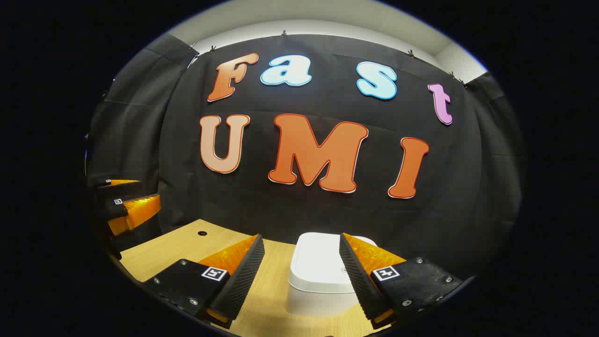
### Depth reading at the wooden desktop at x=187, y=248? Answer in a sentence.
The camera is 0.425 metres from the wooden desktop at x=187, y=248.

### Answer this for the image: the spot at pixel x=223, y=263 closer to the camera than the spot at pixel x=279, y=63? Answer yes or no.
Yes

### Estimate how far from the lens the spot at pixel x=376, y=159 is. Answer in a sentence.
I'd say 0.525 metres.

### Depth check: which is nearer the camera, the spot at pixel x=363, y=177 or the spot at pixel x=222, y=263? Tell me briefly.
The spot at pixel x=222, y=263, I think.

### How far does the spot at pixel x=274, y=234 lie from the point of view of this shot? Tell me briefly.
Maybe 0.653 metres.

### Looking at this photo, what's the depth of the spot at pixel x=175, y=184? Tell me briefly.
About 0.597 metres.

